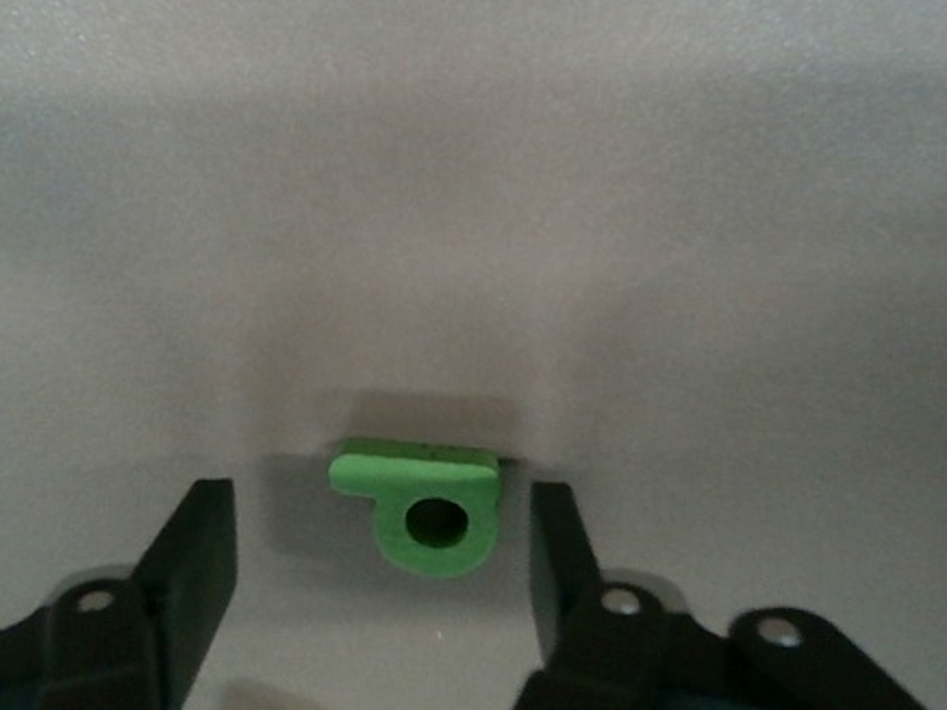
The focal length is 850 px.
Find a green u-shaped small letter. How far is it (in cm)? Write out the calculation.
Pixel: (433, 496)
Opposite edges: (408, 570), (418, 444)
Apparent size = √((418 - 408)² + (570 - 444)²) = 126 px
Physical size ≈ 2.5 cm
Depth = focal length × physical size / apparent size = 850 × 2.5 / 126 = 16.9 cm
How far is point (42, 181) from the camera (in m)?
0.15
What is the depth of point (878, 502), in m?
0.16
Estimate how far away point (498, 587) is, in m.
0.17
